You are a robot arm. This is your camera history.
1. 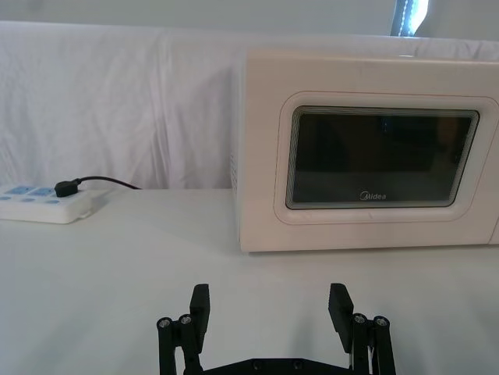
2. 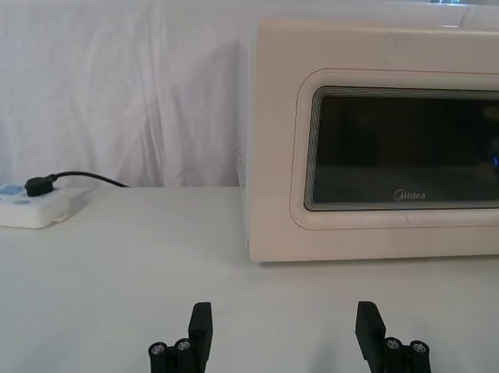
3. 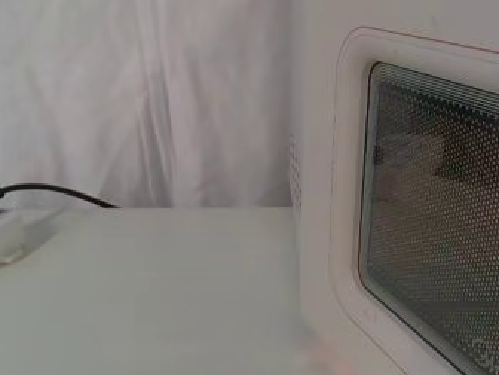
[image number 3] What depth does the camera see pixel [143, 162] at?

Around 69.8 centimeters.

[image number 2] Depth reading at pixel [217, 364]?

Around 28.2 centimeters.

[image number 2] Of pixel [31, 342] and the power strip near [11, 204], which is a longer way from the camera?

The power strip near [11, 204] is the more distant one.

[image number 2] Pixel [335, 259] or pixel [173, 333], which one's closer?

Pixel [173, 333], it seems.

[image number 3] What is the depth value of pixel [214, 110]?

67.6 centimeters or so.

